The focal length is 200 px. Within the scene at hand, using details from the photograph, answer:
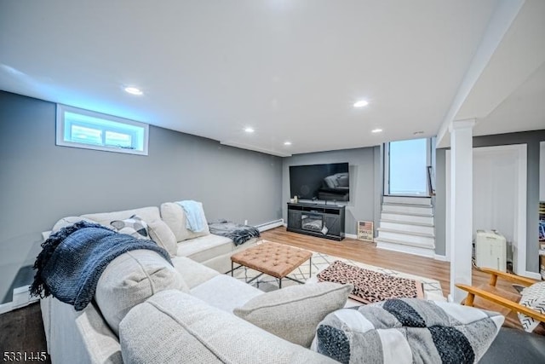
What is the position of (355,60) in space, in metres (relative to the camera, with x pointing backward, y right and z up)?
(-1.43, 0.61, 0.89)

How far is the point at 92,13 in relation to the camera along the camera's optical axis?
41.8 inches

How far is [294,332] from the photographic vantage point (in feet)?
2.35

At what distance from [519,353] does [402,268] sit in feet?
6.68

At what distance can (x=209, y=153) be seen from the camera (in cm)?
403

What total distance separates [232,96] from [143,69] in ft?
2.56

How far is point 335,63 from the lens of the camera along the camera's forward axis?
1.48 meters

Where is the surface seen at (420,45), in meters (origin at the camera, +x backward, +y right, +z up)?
(-1.27, 0.95, 0.88)

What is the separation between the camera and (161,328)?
0.58 m

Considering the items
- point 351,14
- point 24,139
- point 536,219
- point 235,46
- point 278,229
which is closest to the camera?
point 351,14

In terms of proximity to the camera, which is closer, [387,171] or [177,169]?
[177,169]

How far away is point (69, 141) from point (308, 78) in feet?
9.52

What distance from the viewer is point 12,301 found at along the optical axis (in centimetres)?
204

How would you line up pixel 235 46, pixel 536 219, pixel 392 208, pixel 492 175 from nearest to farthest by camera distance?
pixel 235 46 < pixel 536 219 < pixel 492 175 < pixel 392 208

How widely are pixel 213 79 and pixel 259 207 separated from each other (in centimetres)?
393

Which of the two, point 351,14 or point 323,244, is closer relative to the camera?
point 351,14

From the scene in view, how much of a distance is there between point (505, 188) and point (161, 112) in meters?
5.61

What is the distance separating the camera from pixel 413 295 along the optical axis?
7.58 feet

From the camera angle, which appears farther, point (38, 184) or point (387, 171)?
point (387, 171)

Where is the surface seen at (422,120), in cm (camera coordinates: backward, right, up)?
(-272, 209, 85)

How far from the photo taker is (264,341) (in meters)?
0.52

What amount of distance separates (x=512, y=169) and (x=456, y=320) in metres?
4.52

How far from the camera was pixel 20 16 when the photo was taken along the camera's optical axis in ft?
3.55
